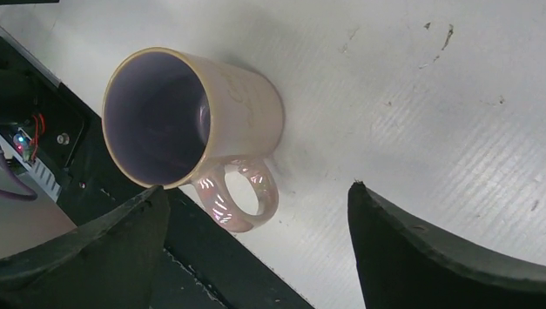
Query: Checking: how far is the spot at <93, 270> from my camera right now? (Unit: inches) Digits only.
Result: 3.2
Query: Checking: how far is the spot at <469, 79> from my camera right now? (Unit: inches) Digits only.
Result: 10.2
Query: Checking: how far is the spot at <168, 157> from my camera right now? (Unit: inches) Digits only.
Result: 10.3
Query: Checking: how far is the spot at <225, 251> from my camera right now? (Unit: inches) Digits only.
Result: 13.7
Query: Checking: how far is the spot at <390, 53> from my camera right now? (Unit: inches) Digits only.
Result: 10.9
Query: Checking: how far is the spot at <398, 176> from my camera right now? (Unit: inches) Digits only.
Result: 11.2
